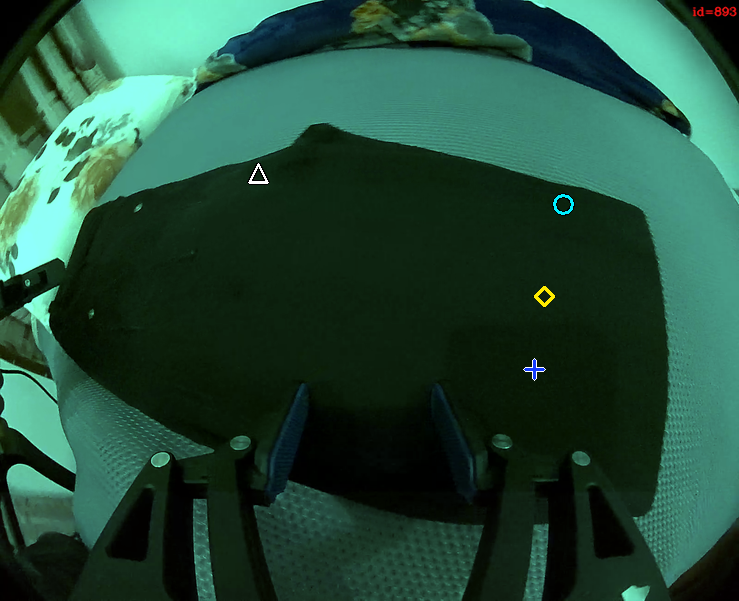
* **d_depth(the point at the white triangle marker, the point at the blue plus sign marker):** 0.077 meters
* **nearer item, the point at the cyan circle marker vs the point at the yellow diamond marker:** The point at the yellow diamond marker
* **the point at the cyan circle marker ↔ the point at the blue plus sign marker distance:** 0.117 meters
